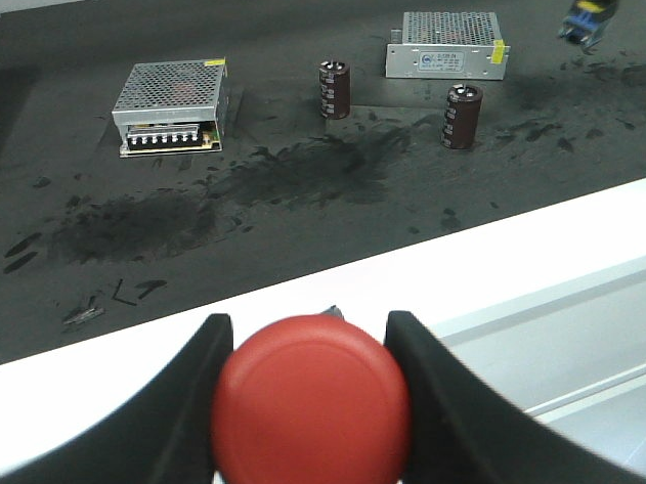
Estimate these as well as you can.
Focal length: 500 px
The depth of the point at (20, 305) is 35.1cm.
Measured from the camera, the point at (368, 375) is 9.5cm away.
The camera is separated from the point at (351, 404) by 9.3cm.
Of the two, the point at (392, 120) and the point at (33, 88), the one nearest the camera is the point at (392, 120).
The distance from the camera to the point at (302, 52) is 63.7cm.
